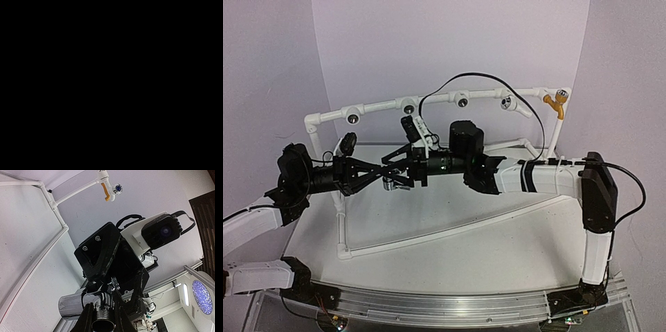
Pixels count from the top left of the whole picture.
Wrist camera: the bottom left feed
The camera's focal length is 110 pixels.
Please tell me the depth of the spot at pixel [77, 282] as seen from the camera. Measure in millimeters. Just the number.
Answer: 648
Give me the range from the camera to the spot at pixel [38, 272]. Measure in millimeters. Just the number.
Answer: 398
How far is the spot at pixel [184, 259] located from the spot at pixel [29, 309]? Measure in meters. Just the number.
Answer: 1.028
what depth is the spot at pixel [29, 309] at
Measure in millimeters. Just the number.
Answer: 278
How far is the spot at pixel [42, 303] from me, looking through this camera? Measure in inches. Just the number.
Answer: 13.6
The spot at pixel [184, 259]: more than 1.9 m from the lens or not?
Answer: No.
